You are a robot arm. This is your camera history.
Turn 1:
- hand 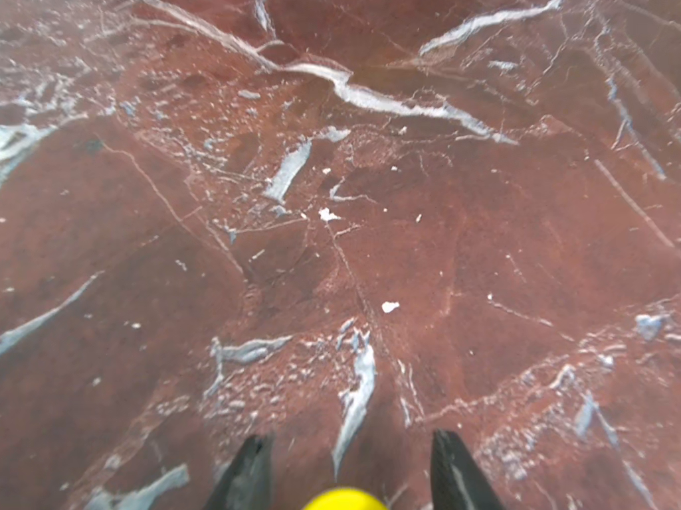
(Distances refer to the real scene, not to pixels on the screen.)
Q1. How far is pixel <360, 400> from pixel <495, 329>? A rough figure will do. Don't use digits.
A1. two inches

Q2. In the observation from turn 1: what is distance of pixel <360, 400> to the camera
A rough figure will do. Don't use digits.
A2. five inches

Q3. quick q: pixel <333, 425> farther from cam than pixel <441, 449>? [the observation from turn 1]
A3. yes

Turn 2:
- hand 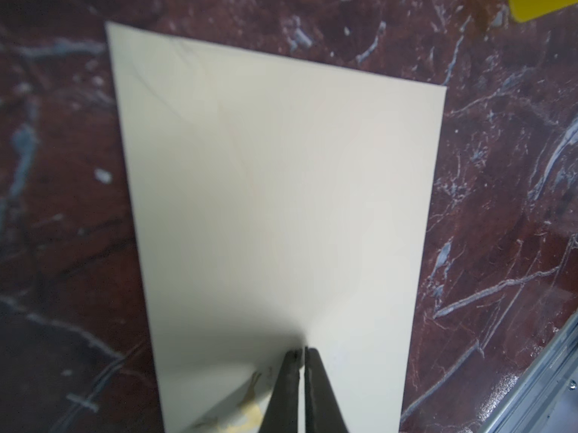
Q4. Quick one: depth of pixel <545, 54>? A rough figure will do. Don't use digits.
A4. five inches

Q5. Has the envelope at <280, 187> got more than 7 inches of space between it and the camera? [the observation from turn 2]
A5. no

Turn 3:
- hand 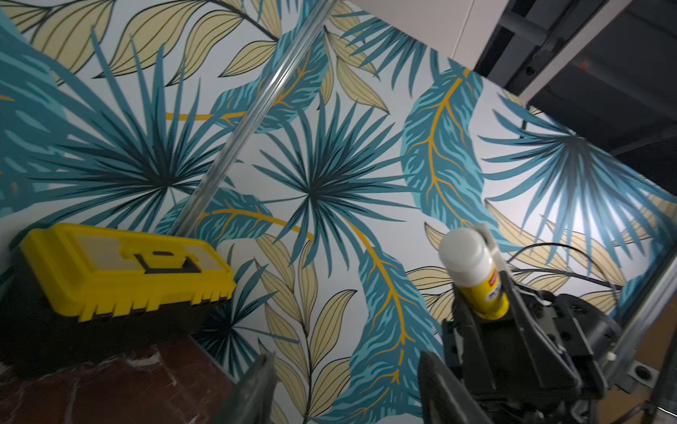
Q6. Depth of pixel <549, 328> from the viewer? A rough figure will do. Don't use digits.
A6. eight inches

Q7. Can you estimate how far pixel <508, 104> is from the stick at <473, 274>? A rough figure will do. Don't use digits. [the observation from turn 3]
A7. twenty-seven inches

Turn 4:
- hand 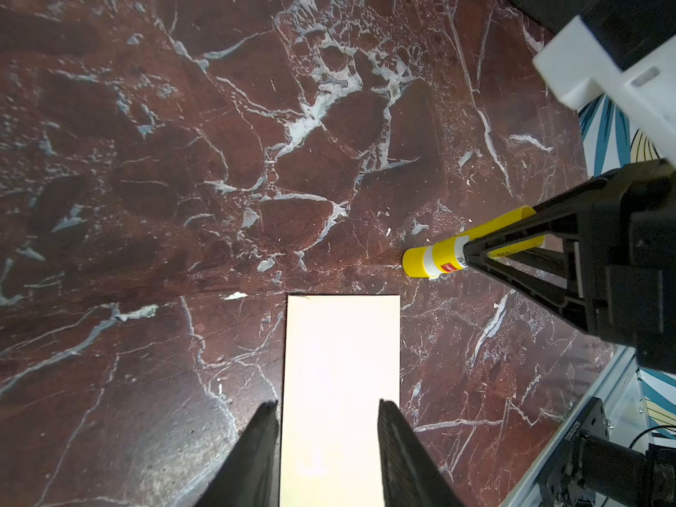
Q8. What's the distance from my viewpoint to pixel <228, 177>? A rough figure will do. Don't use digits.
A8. seven inches

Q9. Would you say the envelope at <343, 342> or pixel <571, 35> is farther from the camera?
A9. the envelope at <343, 342>

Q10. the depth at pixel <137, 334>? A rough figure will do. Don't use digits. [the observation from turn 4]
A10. six inches

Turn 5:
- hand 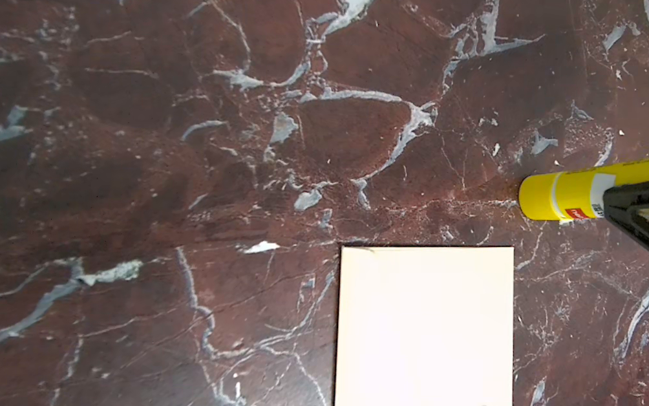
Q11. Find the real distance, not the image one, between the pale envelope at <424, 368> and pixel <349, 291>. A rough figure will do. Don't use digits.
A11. two inches

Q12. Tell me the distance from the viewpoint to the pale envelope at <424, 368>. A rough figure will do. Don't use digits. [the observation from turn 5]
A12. nine inches

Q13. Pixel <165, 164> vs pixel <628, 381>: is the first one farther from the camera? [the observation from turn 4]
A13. no

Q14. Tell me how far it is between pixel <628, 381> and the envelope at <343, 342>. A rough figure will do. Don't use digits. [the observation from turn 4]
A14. twenty-six inches

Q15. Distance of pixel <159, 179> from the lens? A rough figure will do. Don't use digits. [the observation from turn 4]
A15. six inches

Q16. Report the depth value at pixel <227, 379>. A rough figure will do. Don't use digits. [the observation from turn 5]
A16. seven inches

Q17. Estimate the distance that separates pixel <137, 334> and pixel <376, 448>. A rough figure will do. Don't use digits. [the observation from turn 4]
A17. eight inches

